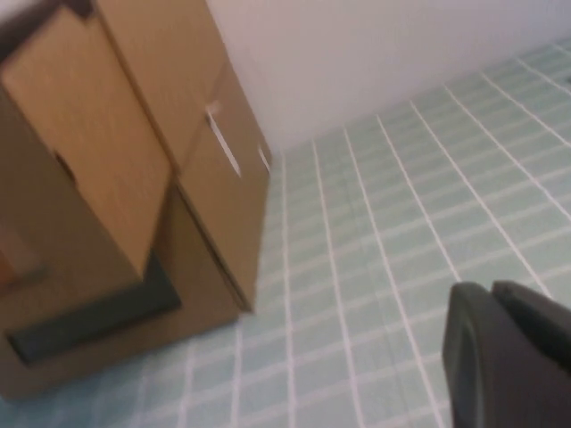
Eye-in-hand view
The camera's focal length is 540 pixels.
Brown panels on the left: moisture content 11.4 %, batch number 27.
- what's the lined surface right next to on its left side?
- brown cardboard-like panels
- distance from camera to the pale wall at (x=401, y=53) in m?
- ~0.770m.
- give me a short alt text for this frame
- Blurry wrist-camera view of brown boxy panels beside a pale lined surface.
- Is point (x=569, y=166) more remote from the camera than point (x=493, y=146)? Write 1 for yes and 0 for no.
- 0
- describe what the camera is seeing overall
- A tilted, slightly blurry view of a pale grey-green surface marked with light parallel lines, with a plain pale wall behind it. Brown cardboard-like panels or boxes stand along the left side. A dark, out-of-focus shape, probably part of the gripper, pokes in at the bottom right.
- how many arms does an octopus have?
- eight
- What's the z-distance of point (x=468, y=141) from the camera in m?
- ~0.606m.
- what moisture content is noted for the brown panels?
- The noted moisture content is 11.4 %.
